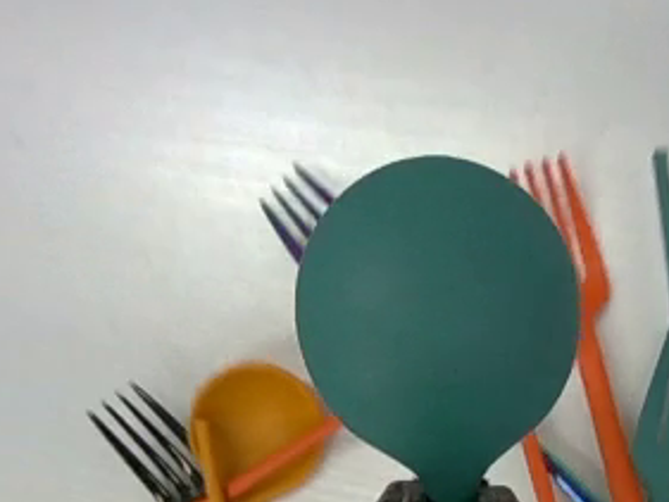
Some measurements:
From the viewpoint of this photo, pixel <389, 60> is 303 mm away.
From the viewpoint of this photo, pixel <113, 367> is 311 mm away.
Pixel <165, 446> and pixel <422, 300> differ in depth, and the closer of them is pixel <422, 300>.
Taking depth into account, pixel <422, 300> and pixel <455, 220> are 13 mm apart.
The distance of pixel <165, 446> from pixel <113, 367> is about 32 mm.
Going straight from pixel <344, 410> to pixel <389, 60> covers 188 mm.
